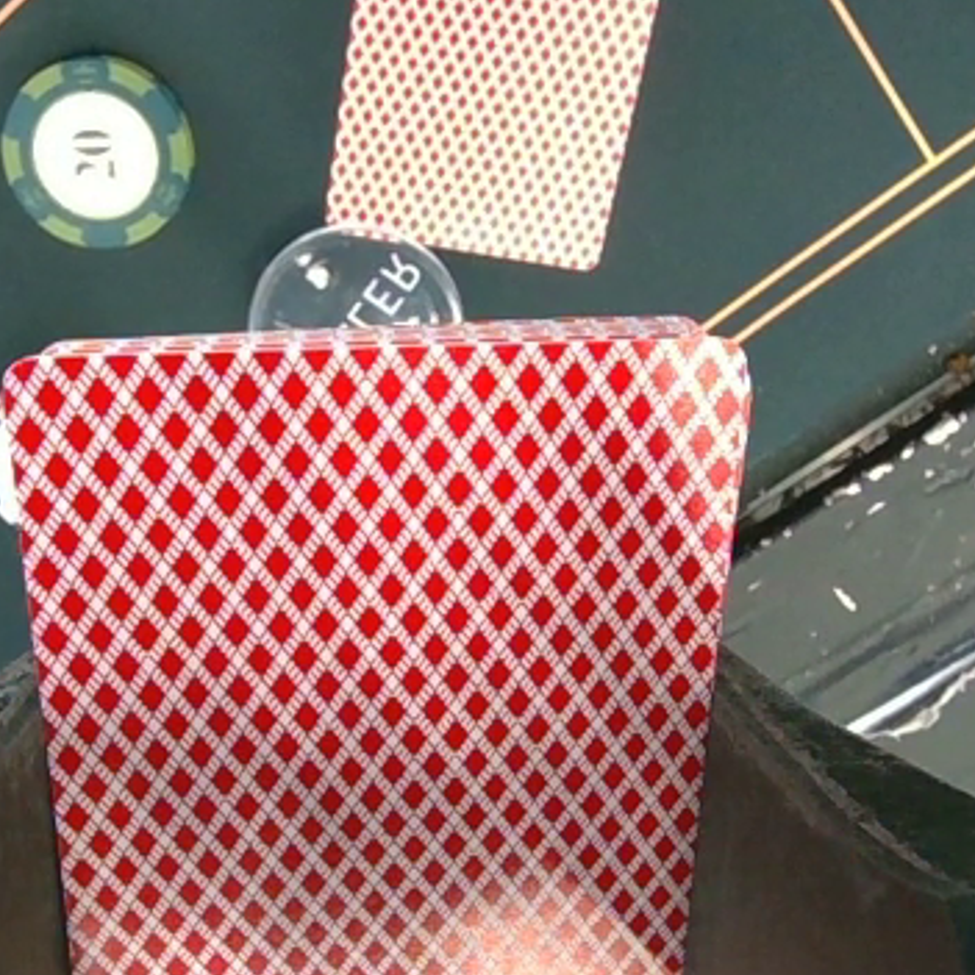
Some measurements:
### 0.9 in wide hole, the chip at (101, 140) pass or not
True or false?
False

